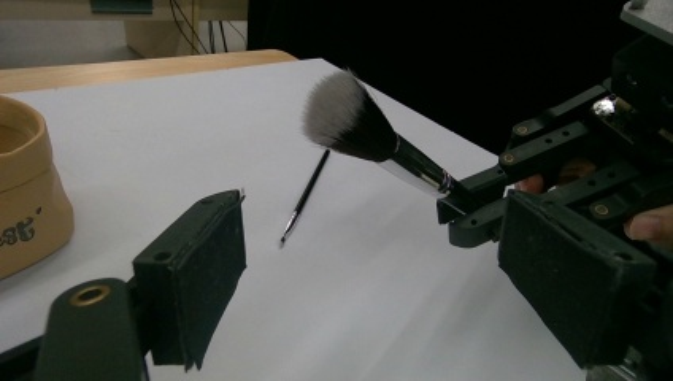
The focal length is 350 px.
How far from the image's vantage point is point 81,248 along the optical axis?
21.4 centimetres

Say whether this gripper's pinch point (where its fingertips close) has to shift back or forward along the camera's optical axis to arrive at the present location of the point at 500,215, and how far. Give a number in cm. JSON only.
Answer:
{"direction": "forward", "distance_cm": 5.5}

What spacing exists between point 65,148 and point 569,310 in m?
0.345

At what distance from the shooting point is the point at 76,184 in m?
0.252

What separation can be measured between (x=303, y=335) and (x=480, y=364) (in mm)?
118

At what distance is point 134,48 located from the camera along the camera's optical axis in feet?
5.986

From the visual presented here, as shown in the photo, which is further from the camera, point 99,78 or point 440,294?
point 99,78

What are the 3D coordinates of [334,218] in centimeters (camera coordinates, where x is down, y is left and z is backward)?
(2.4, 0.3, -29.8)

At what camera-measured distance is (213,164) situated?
312mm

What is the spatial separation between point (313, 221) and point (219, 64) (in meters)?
0.367

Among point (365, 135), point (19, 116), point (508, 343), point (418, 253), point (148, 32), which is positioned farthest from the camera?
point (148, 32)

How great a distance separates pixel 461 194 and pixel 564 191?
0.169 ft

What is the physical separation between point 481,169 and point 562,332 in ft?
1.309

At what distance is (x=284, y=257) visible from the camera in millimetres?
251

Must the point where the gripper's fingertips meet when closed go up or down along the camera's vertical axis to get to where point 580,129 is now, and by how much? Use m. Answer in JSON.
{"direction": "up", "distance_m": 0.040}

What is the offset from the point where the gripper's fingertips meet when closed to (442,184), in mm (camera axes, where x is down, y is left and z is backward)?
(-10, -36, -36)

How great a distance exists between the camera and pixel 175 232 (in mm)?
73

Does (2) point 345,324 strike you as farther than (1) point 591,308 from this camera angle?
Yes

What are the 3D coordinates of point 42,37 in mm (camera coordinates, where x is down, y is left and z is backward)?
(-751, 1443, -1675)

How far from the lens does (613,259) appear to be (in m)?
0.062

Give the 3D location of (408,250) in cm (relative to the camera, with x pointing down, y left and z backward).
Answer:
(5.0, -6.0, -29.1)

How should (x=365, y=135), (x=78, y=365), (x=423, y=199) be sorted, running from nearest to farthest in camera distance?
(x=78, y=365)
(x=365, y=135)
(x=423, y=199)

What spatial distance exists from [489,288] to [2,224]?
0.316 meters

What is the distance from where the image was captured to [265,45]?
1.437m

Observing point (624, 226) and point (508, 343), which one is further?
point (508, 343)

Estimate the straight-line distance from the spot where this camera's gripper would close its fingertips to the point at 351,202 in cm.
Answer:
20.8

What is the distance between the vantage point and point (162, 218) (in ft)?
0.819
